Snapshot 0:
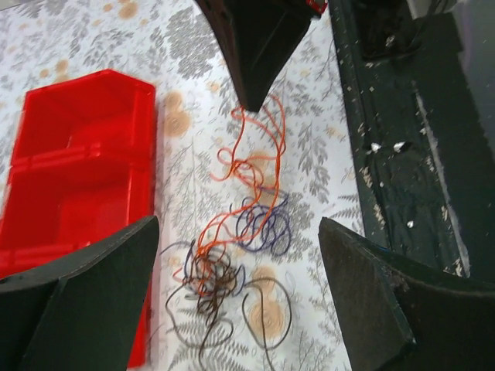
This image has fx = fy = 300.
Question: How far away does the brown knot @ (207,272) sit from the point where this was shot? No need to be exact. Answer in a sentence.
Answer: The brown knot @ (207,272) sits about 0.36 metres away.

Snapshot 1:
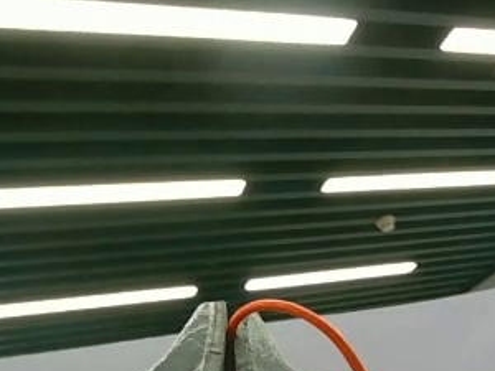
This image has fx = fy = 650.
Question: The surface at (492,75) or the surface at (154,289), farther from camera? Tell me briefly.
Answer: Probably the surface at (154,289).

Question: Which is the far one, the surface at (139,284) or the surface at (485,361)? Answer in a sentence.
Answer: The surface at (139,284) is further.

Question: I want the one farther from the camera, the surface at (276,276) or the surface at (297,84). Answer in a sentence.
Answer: I think the surface at (276,276).

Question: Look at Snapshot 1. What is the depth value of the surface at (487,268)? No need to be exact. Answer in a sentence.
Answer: It's roughly 3.87 metres from the lens.

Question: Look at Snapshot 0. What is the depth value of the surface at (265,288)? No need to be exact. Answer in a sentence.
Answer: That's 0.34 metres.

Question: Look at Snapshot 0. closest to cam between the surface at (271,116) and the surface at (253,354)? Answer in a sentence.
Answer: The surface at (253,354) is the nearer one.

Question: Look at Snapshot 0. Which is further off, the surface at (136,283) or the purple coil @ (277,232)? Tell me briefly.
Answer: Looks like the purple coil @ (277,232).

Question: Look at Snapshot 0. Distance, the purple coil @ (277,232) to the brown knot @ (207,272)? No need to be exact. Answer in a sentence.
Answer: I get 0.10 metres.

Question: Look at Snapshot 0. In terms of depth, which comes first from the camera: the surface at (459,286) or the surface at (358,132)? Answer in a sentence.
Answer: The closer one is the surface at (459,286).

